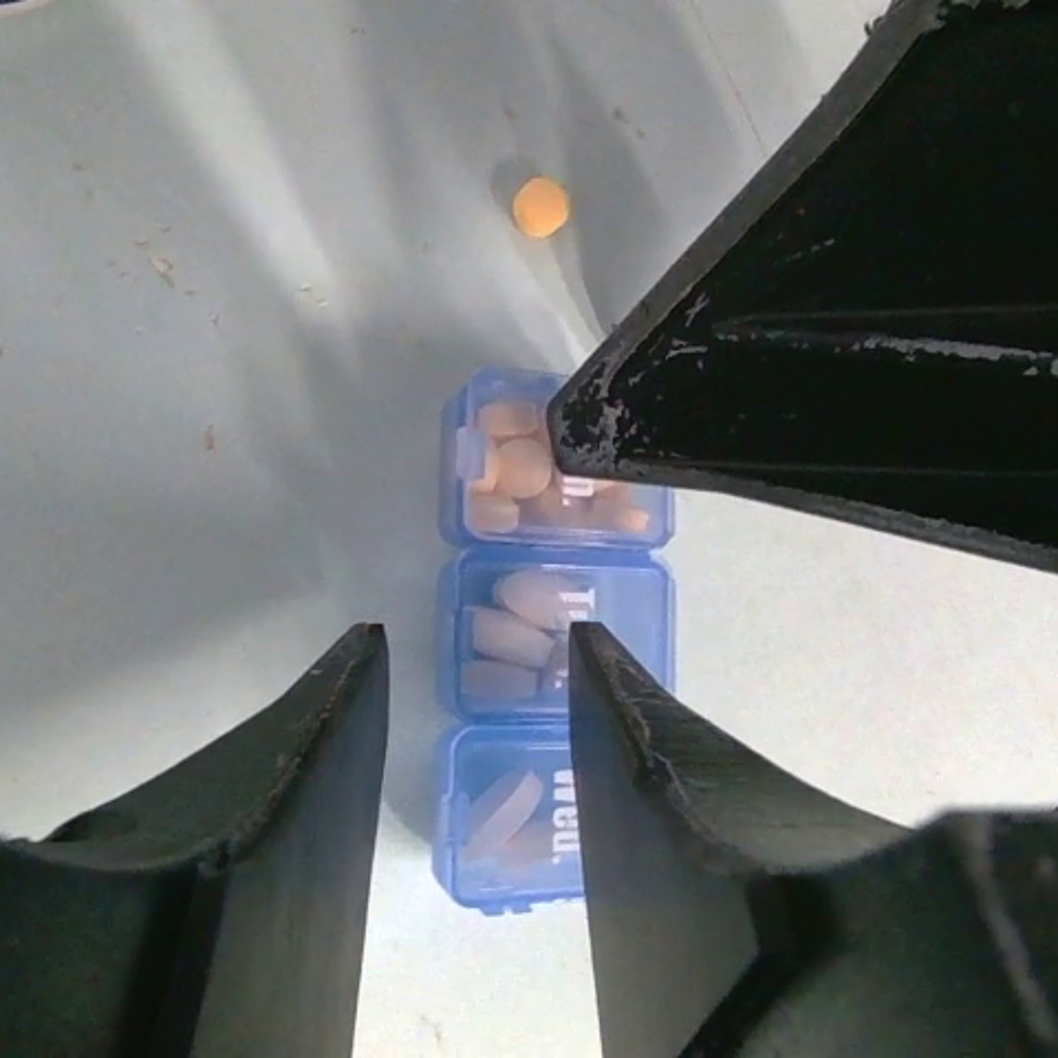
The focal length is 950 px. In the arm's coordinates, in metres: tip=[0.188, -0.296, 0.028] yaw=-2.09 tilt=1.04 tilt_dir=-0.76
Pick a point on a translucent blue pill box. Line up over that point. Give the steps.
Translucent blue pill box: pixel (521, 594)
Going straight down, the gripper lands at: (446, 650)
Offset right in the picture ≈ 0.012 m
Offset up in the picture ≈ 0.010 m
Picture right, in the arm's axes = (cos(yaw), sin(yaw)) = (cos(-2.09), sin(-2.09)) = (-0.496, -0.868)
Picture up, in the arm's axes = (-sin(yaw), cos(yaw)) = (0.868, -0.496)
Move = offset right · picture right + offset up · picture up = 0.012 · (-0.496, -0.868) + 0.010 · (0.868, -0.496) = (0.003, -0.015) m
Target = tip + move = (0.188, -0.296) + (0.003, -0.015) = (0.191, -0.311) m
Distance to move = √(0.003² + (-0.015)²) = 0.015 m
Lined up before moving (within 0.02 m)? 0.015 < 0.02, so yes
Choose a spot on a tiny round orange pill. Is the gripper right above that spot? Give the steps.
Tiny round orange pill: pixel (538, 208)
Going straight down, the gripper lands at: (446, 650)
Offset right in the picture ≈ 0.018 m
Offset up in the picture ≈ 0.083 m
Picture right, in the arm's axes = (cos(yaw), sin(yaw)) = (cos(-2.09), sin(-2.09)) = (-0.496, -0.868)
Picture up, in the arm's axes = (-sin(yaw), cos(yaw)) = (0.868, -0.496)
Move = offset right · picture right + offset up · picture up = 0.018 · (-0.496, -0.868) + 0.083 · (0.868, -0.496) = (0.063, -0.057) m
Target = tip + move = (0.188, -0.296) + (0.063, -0.057) = (0.251, -0.353) m
Distance to move = √(0.063² + (-0.057)²) = 0.085 m
Lined up (within 0.02 m)? 0.085 ≥ 0.02, so no
